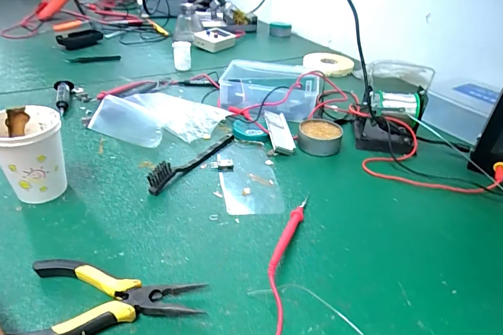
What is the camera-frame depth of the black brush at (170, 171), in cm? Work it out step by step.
Edge pixels: (149, 192), (232, 134)
Actual size parallel to the image plane ≈ 13.5 cm
Size in the image = sqrt((232 - 149)^2 + (192 - 134)^2) = 101 px
Focal length ≈ 360 px
Distance from the camera = focal length * actual size / size in the image = 360 * 13.5 / 101 = 48.1 cm
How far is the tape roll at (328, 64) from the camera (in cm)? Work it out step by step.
Edge pixels: (302, 60), (353, 68)
Actual size parallel to the image plane ≈ 12.0 cm
Size in the image = sqrt((353 - 302)^2 + (68 - 60)^2) = 52 px
Distance from the camera = focal length * actual size / size in the image = 360 * 12.0 / 52 = 83.1 cm
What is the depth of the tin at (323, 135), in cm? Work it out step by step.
Edge pixels: (297, 137), (342, 137)
Actual size parallel to the image plane ≈ 6.8 cm
Size in the image = 342 - 297 = 45 px
Distance from the camera = focal length * actual size / size in the image = 360 * 6.8 / 45 = 54.4 cm
